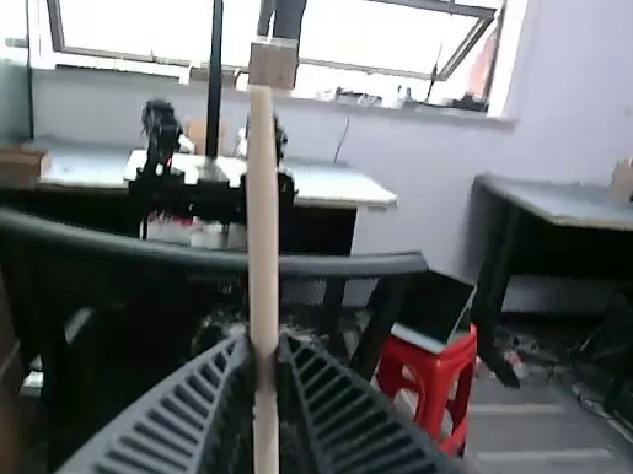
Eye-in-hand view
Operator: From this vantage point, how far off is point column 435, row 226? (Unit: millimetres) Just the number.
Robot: 2442
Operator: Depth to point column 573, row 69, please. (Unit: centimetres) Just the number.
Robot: 232.9
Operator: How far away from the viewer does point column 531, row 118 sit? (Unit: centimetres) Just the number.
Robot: 236.7
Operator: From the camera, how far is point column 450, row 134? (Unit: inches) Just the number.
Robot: 91.3
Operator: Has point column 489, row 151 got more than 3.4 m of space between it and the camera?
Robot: no
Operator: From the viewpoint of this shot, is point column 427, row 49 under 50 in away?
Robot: no
